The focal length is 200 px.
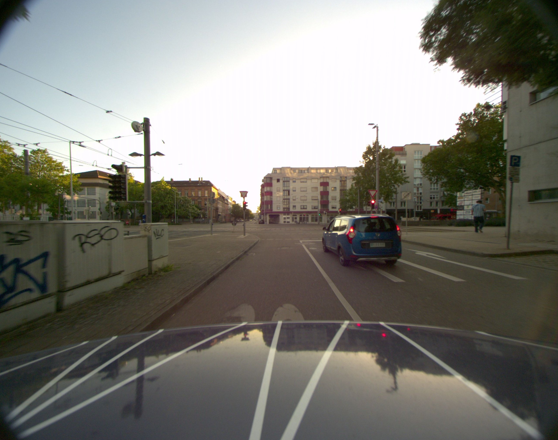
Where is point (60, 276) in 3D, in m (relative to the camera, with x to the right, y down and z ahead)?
(-3.37, 0.87, 3.07)

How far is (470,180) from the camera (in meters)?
38.6

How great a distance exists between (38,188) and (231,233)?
15.5 meters

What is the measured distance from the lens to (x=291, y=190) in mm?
61364

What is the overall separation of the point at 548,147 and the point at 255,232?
20.8 metres

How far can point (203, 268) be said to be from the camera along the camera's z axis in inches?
262

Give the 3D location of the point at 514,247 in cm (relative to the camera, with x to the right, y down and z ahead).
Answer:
(984, 114, 815)

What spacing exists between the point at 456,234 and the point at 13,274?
61.7 feet

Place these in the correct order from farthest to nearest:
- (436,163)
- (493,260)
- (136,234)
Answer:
(436,163), (493,260), (136,234)

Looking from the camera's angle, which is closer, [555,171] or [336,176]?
[555,171]

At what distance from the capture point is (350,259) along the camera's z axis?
572 centimetres

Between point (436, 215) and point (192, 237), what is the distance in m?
66.4

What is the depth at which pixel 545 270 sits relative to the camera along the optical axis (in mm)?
5666

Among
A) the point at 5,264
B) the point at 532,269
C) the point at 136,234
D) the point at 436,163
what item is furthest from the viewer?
the point at 436,163

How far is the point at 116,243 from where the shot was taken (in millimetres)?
4082

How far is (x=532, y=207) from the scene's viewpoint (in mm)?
8505

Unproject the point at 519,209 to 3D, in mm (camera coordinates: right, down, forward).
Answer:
(11010, -489, 8971)

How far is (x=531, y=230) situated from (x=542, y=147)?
3.47 meters

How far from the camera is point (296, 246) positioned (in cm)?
1250

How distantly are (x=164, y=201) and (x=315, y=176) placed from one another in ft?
145

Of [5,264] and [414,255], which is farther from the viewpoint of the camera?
[414,255]

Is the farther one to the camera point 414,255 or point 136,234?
point 414,255

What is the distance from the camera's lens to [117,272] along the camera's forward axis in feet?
13.4
